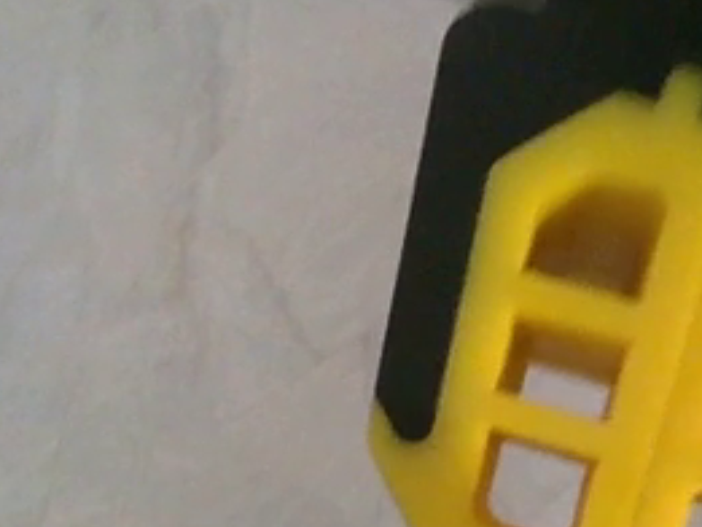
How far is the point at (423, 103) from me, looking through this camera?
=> Looks like 41.4 cm.
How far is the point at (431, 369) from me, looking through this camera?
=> Looks like 9.2 cm.
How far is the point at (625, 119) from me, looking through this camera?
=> Looks like 8.5 cm.
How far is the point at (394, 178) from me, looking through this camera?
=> Looks like 39.8 cm.
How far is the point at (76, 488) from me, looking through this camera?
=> Looks like 37.0 cm.
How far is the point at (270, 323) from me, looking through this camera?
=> Looks like 38.0 cm.
